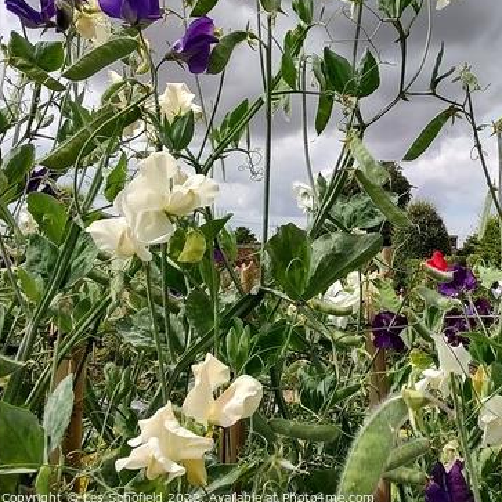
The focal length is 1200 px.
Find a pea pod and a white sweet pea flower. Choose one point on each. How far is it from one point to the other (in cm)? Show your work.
Pea pod: at (371, 451), depth ≈ 56.6 cm
White sweet pea flower: at (168, 450), depth ≈ 57.8 cm
Difference across the image ≈ 9.9 cm
Depth difference = 57.8 - 56.6 = 1.2 cm
Straight-line distance = √(difference across the image² + depth difference²) = √(9.9² + 1.2²) = 10.0 cm
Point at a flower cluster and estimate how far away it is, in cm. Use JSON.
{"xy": [151, 208], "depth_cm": 58.7}
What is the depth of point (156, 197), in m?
0.588
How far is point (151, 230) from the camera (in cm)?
58.9
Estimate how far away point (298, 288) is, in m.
0.622
